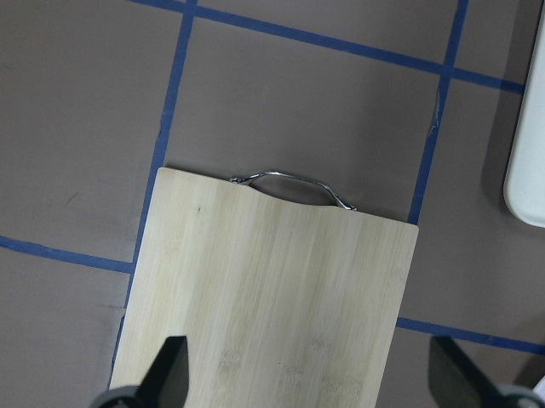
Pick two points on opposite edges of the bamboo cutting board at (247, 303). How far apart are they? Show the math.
Real span ≈ 24.2 cm
Opposite edges: (133, 277), (391, 337)
Span in the image = √((391 - 133)² + (337 - 277)²) = 265 px
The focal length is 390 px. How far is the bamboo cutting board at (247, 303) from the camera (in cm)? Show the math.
Depth = focal length × real span / span in the image = 390 × 24.2 / 265 = 35.6 cm
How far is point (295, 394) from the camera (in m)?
0.364
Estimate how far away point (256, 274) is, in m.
0.357
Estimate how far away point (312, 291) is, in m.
0.360
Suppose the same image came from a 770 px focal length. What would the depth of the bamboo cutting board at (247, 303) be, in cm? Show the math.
Depth = focal length × real span / span in the image = 770 × 24.2 / 265 = 70.3 cm
